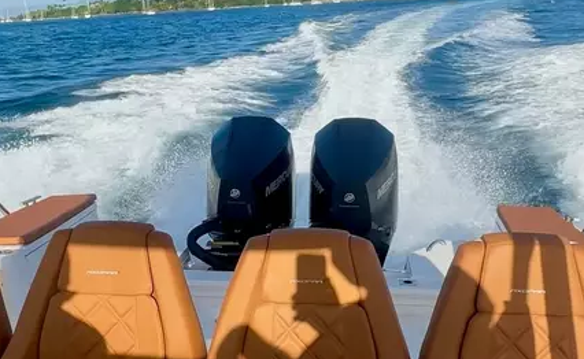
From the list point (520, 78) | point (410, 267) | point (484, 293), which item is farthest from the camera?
point (520, 78)

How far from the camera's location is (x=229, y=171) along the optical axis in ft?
11.9

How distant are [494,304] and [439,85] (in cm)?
899

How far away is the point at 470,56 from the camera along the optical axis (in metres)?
13.5

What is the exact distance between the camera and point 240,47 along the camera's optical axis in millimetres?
19361

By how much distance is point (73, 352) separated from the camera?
8.00 ft

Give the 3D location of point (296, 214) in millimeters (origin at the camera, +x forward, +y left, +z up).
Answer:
(4848, -34, -251)

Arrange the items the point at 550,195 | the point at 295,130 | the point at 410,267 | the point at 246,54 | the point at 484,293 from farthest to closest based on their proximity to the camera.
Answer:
1. the point at 246,54
2. the point at 295,130
3. the point at 550,195
4. the point at 410,267
5. the point at 484,293

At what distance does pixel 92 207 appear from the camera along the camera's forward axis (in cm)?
387

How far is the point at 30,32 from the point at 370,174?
58913 millimetres

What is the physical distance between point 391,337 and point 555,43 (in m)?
14.9

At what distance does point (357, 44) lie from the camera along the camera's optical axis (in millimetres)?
15131

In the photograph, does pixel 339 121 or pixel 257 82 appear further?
pixel 257 82

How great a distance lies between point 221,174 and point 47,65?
18.6 meters

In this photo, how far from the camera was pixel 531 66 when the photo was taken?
1219 cm

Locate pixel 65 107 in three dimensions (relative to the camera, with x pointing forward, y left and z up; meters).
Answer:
(11.53, 3.91, 1.24)

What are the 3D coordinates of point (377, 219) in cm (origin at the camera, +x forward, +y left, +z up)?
(354, -45, -21)

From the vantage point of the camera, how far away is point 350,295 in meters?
2.25

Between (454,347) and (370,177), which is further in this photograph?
(370,177)

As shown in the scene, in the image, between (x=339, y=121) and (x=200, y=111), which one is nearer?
(x=339, y=121)

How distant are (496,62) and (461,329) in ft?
38.7

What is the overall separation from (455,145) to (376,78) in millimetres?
3458

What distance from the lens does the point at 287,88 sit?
37.1 ft
